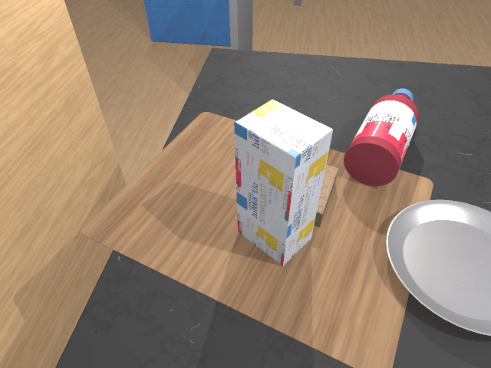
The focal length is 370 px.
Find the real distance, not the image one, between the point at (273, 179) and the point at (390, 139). 195 mm
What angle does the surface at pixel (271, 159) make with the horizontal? 90 deg
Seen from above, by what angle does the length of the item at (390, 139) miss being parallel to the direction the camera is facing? 30 deg
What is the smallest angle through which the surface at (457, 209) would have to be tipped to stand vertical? 58 deg
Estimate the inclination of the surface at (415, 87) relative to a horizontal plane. 0 deg
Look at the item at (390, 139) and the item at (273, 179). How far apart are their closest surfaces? 106 mm
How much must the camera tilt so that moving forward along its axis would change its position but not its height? 45 deg
